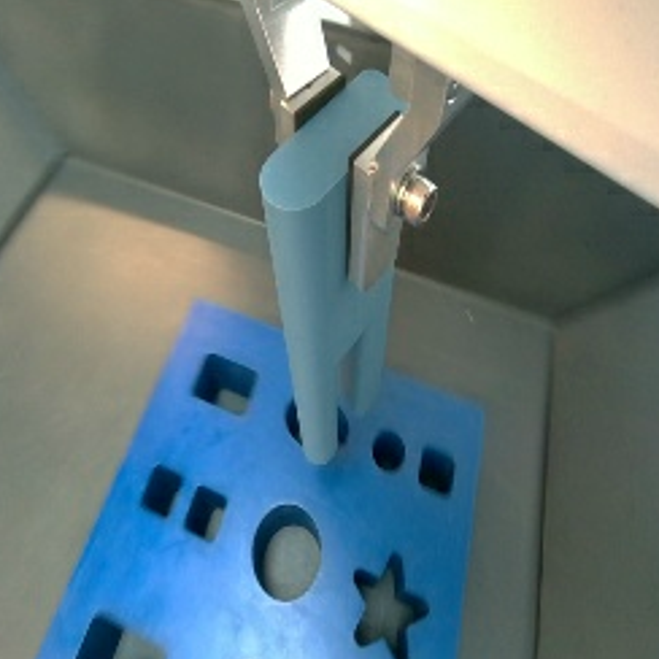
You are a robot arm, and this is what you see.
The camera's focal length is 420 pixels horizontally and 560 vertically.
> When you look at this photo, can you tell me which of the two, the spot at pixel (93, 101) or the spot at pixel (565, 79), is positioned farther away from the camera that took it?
spot at pixel (93, 101)
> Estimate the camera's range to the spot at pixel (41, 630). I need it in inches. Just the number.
11.4
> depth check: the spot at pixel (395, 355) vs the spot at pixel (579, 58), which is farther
spot at pixel (395, 355)
